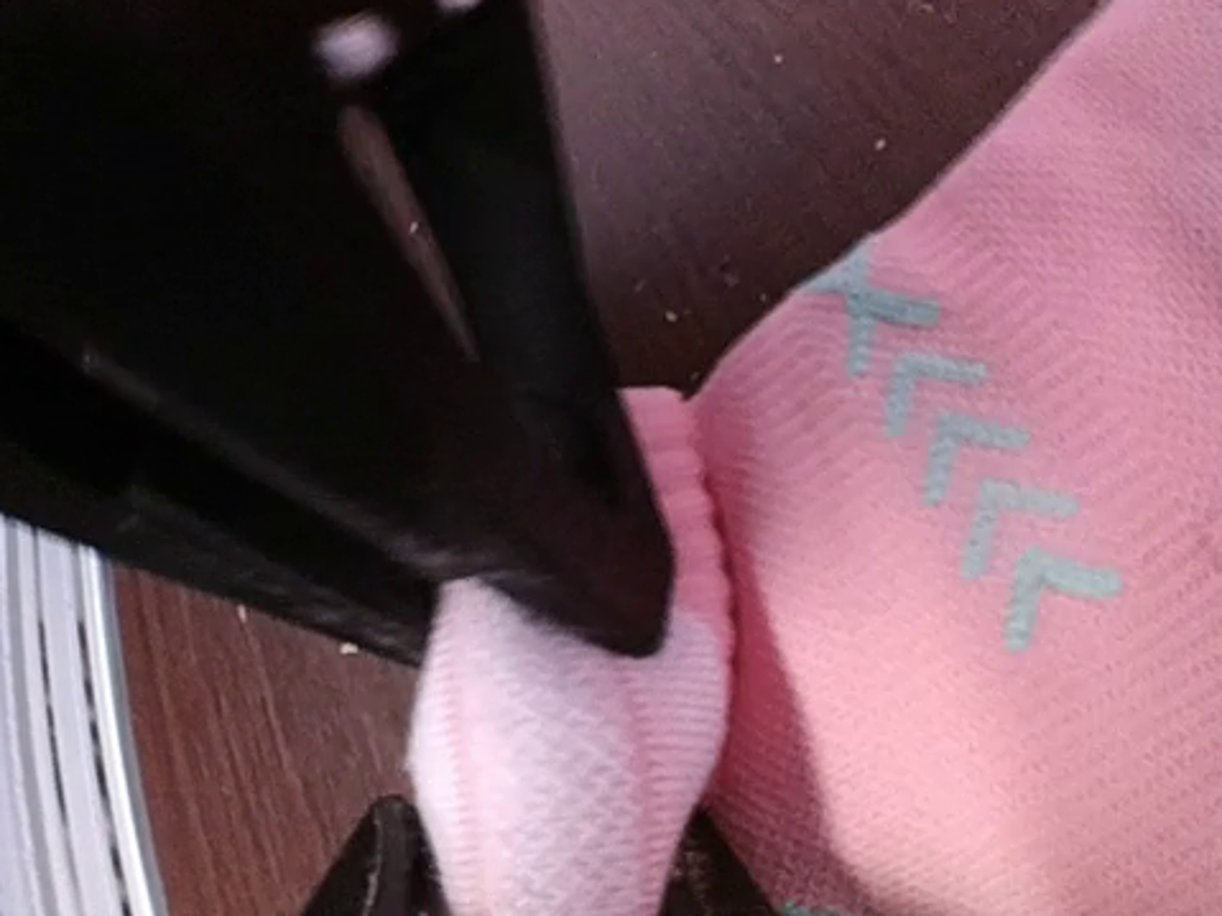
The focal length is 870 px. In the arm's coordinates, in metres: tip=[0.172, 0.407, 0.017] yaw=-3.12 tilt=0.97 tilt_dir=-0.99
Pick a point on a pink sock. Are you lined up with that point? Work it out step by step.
Pink sock: pixel (1016, 450)
Where the gripper would land if lowered straight down: (590, 820)
Offset right in the picture ≈ 0.058 m
Offset up in the picture ≈ 0.036 m
Picture right, in the arm's axes = (cos(yaw), sin(yaw)) = (cos(-3.12), sin(-3.12)) = (-1.000, -0.022)
Picture up, in the arm's axes = (-sin(yaw), cos(yaw)) = (0.022, -1.000)
Move = offset right × picture right + offset up × picture up = 0.058 × (-1.000, -0.022) + 0.036 × (0.022, -1.000) = (-0.057, -0.037) m
Target = tip + move = (0.172, 0.407) + (-0.057, -0.037) = (0.115, 0.370) m
Distance to move = √((-0.057)² + (-0.037)²) = 0.068 m
Lined up (within 0.02 m)? 0.068 ≥ 0.02, so no
